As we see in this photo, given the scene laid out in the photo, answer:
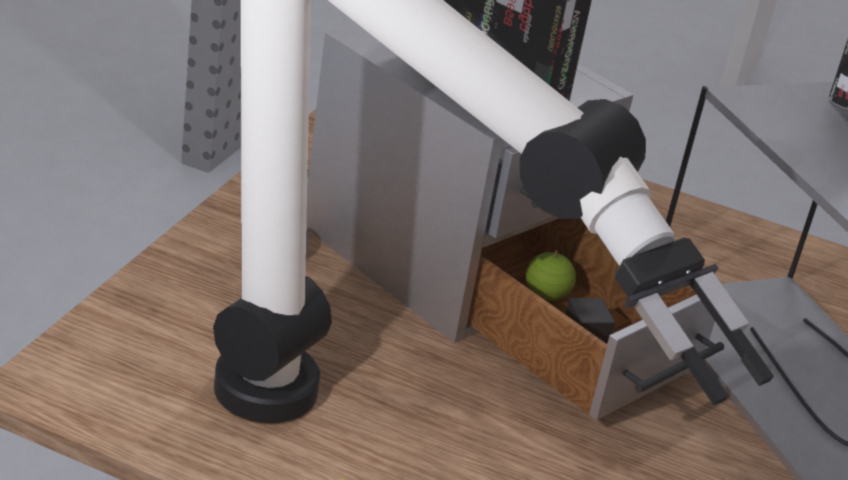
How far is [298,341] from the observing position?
1.641 metres

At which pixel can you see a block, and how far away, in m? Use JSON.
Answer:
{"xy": [592, 316], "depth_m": 1.845}

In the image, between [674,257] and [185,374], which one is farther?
[185,374]

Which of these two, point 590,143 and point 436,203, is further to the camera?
point 436,203

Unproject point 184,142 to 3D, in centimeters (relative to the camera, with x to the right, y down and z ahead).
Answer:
(-59.1, -24.0, 362.8)

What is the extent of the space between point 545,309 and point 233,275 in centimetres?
42.5

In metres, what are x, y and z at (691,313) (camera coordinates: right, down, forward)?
(0.322, 0.088, 1.771)

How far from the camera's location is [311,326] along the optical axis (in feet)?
5.437

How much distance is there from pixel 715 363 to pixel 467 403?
1.133ft

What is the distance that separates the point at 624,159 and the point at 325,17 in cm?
316.5

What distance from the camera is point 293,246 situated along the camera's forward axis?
1.592m

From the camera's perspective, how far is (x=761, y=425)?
1787mm

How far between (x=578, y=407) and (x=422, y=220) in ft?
0.987

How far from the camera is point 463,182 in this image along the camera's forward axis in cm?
176.1

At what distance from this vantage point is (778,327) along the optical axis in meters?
1.974

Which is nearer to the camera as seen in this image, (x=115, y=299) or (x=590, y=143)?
(x=590, y=143)

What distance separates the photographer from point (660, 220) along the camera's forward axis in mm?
1421

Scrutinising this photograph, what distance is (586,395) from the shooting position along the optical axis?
1742 mm
